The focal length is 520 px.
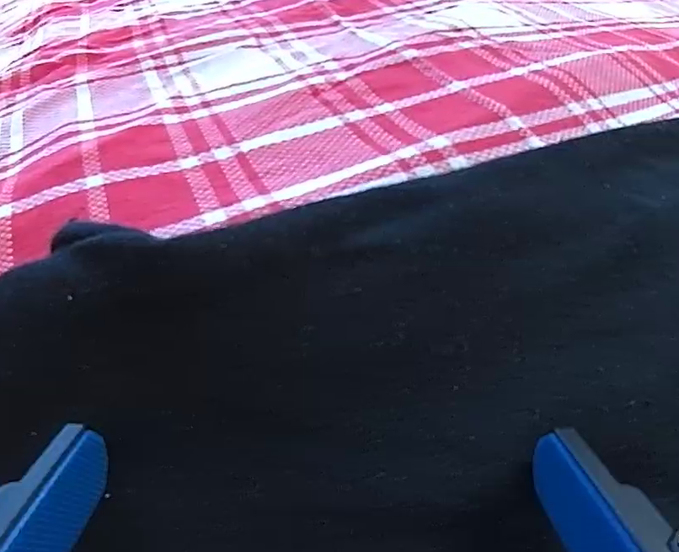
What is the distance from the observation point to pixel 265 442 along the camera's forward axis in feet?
0.36

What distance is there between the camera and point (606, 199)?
0.522 feet

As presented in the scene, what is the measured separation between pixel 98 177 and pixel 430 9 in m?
0.24

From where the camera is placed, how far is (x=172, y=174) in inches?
7.41

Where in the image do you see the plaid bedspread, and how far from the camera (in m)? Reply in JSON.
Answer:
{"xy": [247, 60], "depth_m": 0.260}

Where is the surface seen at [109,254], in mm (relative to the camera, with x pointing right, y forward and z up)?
(-60, 124, 6)

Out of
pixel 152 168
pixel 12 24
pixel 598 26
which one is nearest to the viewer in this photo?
pixel 152 168

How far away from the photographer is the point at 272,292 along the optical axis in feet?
0.43

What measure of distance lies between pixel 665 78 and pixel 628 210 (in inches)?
6.06

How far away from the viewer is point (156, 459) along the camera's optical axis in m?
0.10

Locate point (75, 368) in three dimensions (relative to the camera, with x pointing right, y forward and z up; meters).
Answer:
(-0.064, 0.112, -0.022)

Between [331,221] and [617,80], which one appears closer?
[331,221]

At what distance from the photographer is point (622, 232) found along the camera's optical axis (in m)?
0.15

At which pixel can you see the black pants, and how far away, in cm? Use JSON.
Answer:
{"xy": [332, 381], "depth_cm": 12.0}

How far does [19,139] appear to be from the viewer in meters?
0.21

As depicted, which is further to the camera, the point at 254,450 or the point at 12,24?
the point at 12,24

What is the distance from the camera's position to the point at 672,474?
104 millimetres

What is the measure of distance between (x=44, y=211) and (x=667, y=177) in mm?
239

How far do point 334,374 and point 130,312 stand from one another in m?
0.05
